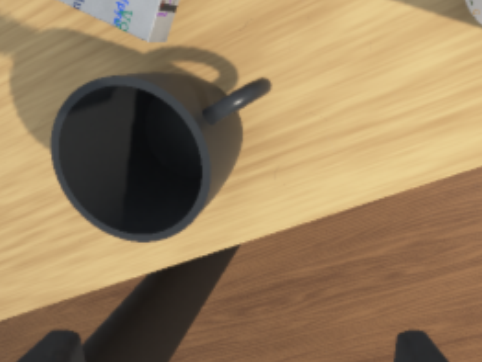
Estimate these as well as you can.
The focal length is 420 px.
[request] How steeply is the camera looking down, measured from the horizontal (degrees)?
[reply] Approx. 65 degrees
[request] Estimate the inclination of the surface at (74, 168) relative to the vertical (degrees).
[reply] Approx. 1 degree
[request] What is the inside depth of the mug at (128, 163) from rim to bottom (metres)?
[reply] Approx. 0.085m
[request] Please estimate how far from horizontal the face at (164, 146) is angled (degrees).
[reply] Approx. 0 degrees
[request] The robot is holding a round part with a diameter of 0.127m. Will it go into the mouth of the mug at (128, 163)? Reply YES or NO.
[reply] NO
